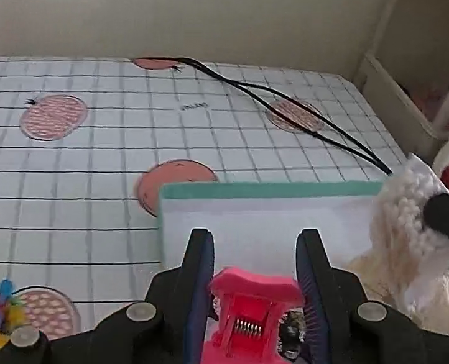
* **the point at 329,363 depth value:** 72 mm
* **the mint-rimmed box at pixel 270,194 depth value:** 301 mm
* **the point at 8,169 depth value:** 288 mm
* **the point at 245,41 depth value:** 536 mm
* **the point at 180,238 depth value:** 274 mm
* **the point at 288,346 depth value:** 205 mm
